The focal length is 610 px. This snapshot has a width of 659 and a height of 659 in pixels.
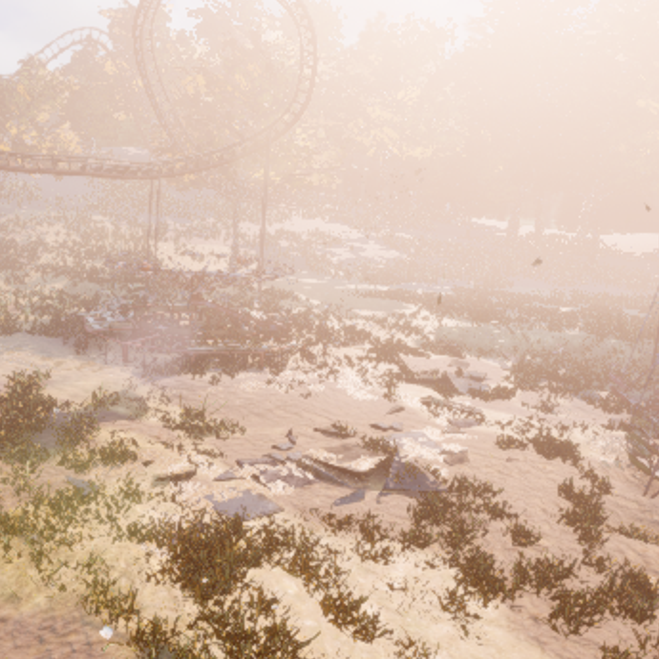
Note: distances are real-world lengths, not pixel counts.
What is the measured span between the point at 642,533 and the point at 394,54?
71.7m

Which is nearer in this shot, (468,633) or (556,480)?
(468,633)

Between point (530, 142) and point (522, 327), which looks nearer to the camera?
point (522, 327)

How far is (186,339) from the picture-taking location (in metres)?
28.9

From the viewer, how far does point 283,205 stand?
59740 millimetres

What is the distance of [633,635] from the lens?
524 inches

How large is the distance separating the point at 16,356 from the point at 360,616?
19.9 meters

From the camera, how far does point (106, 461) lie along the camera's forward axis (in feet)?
53.4

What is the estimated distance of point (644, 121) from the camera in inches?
2773

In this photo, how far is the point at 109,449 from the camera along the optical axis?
1653 centimetres

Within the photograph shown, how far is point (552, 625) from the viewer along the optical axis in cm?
1305

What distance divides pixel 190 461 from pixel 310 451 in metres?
4.04

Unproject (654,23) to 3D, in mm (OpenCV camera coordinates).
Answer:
(36129, -34933, 72466)

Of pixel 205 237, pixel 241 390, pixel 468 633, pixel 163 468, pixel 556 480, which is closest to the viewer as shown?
pixel 468 633

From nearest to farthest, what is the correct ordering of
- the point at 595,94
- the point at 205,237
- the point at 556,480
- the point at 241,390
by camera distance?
the point at 556,480 → the point at 241,390 → the point at 205,237 → the point at 595,94

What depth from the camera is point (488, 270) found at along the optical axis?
221 ft

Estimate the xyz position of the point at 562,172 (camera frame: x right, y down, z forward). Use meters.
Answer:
(25.84, -18.24, 73.40)

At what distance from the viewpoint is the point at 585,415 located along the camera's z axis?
28.1 m

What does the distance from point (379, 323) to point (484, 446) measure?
17517mm

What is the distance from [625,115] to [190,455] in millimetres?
69485

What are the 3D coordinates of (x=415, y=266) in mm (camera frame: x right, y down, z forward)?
(8627, -6975, 66740)

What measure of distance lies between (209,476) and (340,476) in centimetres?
373

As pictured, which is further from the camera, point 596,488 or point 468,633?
point 596,488
